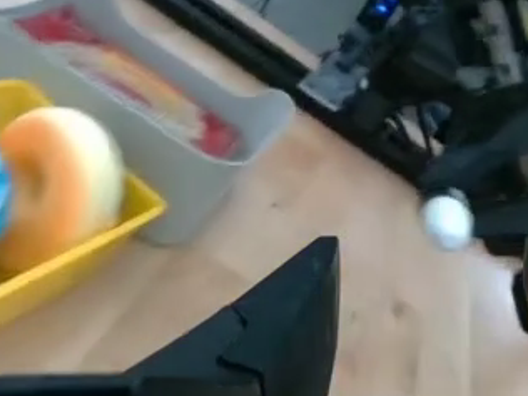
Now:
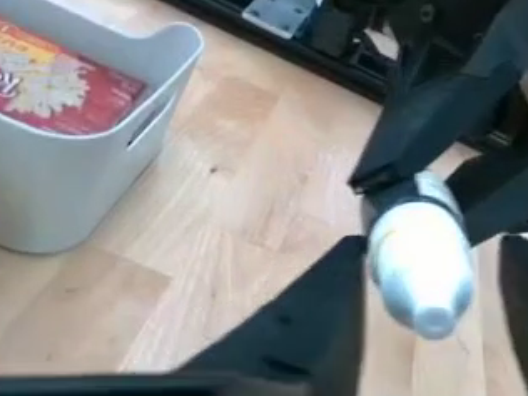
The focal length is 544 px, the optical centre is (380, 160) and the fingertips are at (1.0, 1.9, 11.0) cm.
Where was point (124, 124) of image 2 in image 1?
[234, 158]
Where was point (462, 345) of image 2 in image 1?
[454, 374]
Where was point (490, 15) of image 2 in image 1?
[508, 119]
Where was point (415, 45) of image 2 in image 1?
[461, 125]
